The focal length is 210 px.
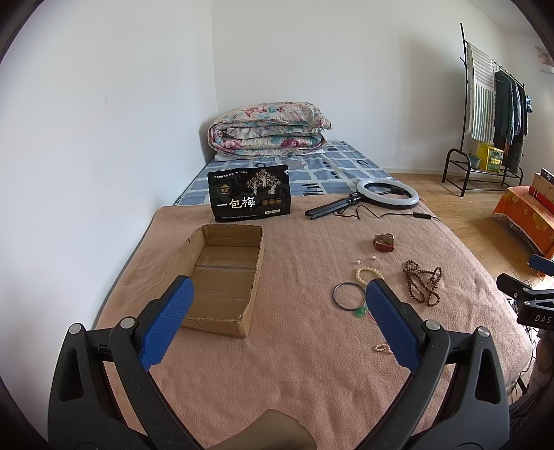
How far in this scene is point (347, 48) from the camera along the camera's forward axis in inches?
49.37

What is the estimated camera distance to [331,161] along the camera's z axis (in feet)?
3.667

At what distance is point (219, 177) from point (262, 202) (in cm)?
14.7

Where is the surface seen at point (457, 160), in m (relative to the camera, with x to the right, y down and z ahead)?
(1.875, -0.605, 1.587)

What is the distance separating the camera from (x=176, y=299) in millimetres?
89

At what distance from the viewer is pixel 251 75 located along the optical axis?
54.18 inches

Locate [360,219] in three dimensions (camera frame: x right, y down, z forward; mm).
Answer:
(249, 2, 610)

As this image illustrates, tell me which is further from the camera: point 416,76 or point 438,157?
point 438,157

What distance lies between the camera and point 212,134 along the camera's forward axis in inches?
44.46

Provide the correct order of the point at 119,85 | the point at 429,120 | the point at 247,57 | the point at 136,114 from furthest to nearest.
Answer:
the point at 429,120 > the point at 247,57 > the point at 136,114 > the point at 119,85

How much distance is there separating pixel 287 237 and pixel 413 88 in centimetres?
192.2

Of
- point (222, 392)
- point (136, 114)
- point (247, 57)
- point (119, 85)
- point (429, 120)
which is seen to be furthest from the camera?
point (429, 120)

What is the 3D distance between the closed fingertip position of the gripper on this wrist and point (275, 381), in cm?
23.9

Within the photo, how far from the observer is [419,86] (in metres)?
1.366

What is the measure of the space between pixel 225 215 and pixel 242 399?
0.489m

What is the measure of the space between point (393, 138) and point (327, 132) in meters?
0.656

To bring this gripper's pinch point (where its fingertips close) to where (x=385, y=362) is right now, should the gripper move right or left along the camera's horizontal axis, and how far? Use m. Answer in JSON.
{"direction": "right", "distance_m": 0.171}

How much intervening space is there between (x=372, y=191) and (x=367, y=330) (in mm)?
609

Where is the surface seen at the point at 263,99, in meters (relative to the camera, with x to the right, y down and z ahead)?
(-0.114, -0.931, 1.482)

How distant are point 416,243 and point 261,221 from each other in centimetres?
44.7

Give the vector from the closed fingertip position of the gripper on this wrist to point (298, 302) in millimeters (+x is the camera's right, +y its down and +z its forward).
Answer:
(39, 123, 247)

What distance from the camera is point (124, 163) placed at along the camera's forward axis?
0.488 meters

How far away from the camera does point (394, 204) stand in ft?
2.076

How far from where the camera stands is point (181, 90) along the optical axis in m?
0.831

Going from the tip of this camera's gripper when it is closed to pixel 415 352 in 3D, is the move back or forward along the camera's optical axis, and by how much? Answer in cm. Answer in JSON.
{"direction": "back", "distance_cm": 7.5}

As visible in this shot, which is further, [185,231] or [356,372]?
[185,231]

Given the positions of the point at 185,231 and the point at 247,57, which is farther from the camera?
the point at 247,57
